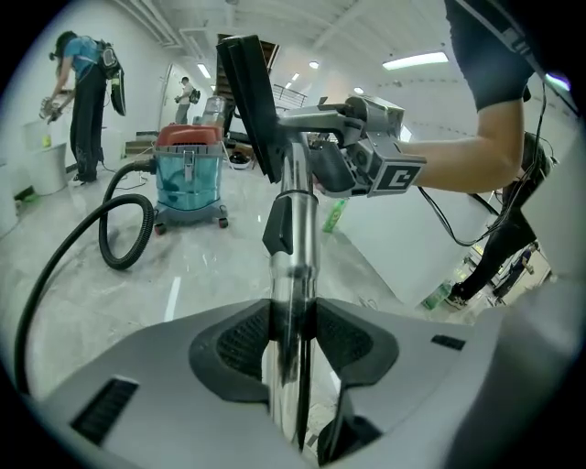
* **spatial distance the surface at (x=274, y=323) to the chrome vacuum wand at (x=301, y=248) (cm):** 6.6
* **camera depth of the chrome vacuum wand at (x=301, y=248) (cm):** 10.9
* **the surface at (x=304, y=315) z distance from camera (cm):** 10.0
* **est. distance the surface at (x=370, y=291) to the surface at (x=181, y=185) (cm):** 93.1
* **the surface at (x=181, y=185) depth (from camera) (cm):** 44.4
